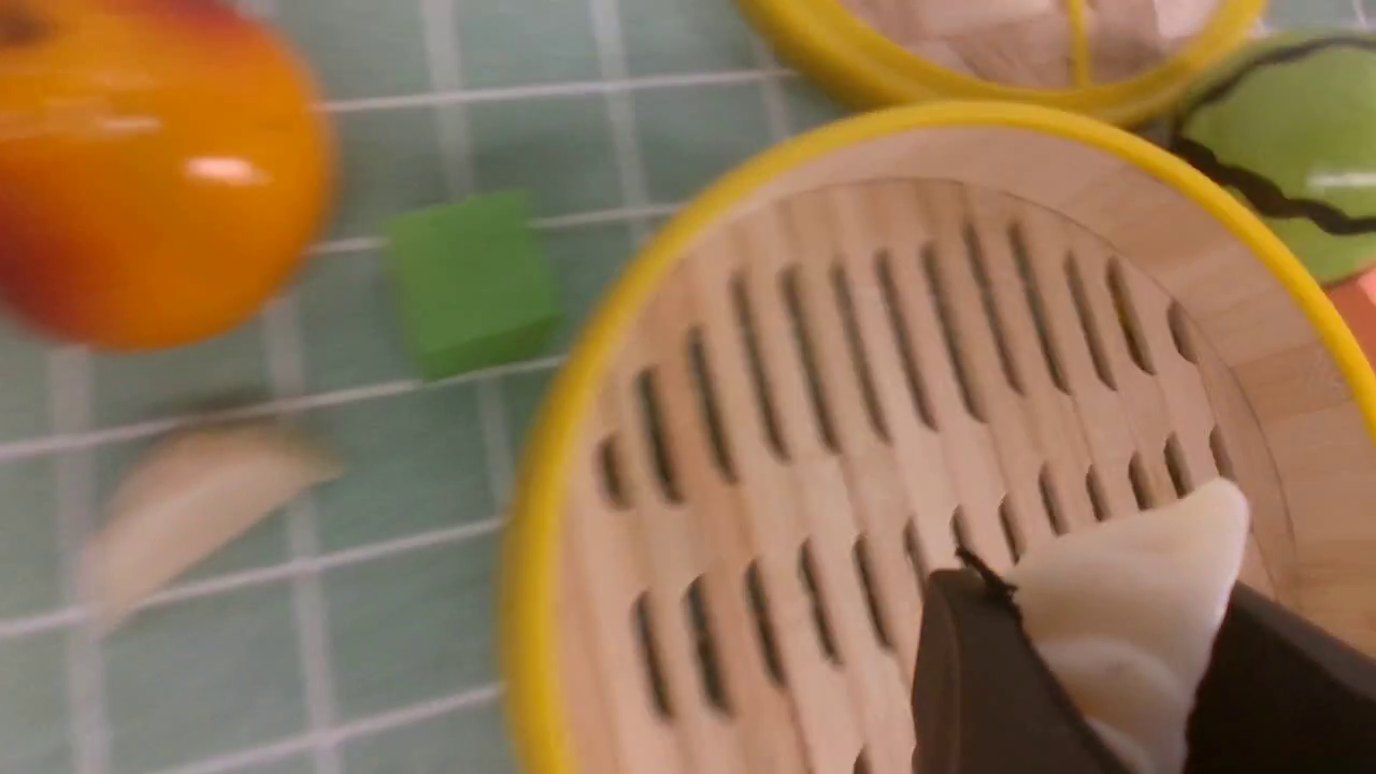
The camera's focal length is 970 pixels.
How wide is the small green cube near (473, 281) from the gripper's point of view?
3.7cm
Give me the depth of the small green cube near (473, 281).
23.4cm
